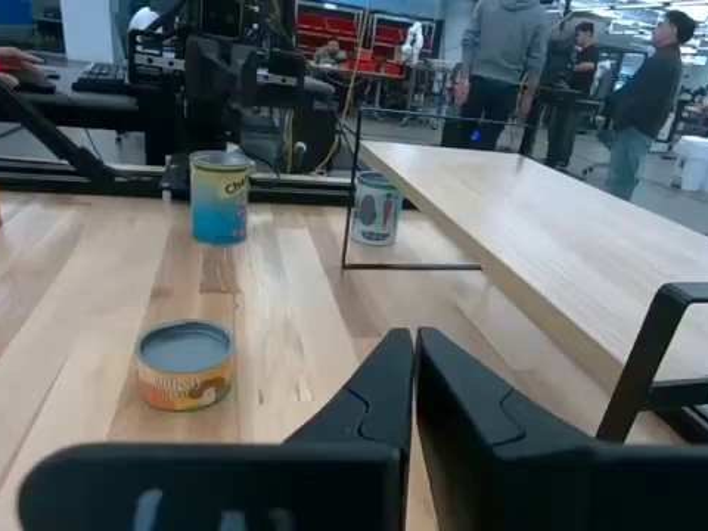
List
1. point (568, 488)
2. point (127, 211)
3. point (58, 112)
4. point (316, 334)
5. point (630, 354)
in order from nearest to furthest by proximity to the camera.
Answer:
point (568, 488)
point (630, 354)
point (316, 334)
point (127, 211)
point (58, 112)

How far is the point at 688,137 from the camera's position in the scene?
389.6 centimetres

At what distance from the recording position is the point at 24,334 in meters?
0.38

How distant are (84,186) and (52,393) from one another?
0.45 meters

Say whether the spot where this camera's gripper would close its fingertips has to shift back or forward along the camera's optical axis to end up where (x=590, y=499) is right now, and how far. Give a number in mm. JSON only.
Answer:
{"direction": "back", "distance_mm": 70}

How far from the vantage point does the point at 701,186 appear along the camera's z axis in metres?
3.95

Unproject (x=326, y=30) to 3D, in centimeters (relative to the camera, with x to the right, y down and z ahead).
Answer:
(-20.6, -180.5, 371.0)

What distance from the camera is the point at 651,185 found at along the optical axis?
4.25 metres

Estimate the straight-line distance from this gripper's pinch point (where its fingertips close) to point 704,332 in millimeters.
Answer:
162

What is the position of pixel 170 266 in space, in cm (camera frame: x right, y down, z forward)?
(-19.6, 0.1, 52.2)

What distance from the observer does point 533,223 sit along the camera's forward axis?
316mm

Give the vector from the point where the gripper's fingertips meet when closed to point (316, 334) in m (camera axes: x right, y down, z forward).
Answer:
(-0.048, 0.042, 0.327)

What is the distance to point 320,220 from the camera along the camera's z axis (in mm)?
716

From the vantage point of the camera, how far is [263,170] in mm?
853

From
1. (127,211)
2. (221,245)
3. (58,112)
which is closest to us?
(221,245)

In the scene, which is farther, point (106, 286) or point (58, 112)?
point (58, 112)

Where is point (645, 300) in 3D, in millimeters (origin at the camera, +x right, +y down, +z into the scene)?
(139, 17, 224)

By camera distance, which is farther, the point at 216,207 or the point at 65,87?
the point at 65,87

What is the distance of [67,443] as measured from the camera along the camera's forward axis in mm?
292

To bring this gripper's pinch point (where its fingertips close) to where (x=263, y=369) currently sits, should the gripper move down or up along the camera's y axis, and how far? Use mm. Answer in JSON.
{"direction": "down", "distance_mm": 62}

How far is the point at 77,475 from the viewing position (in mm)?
36

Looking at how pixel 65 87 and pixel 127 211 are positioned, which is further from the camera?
pixel 65 87

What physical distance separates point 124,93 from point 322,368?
3.478 feet

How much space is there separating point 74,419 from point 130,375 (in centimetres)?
5.1

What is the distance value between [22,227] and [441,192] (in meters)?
0.50

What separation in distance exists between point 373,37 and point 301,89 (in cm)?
351.6

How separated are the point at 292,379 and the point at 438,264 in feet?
0.98
